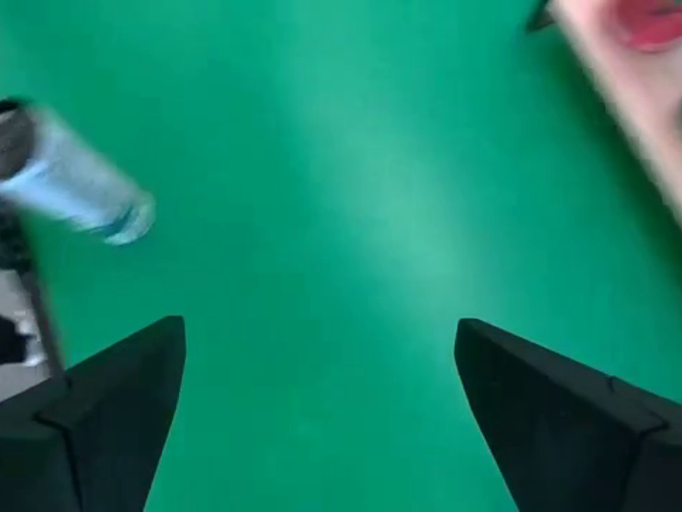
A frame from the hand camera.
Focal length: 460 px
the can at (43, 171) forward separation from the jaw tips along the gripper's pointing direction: 18.5 cm
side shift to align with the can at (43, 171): 15.7 cm to the left
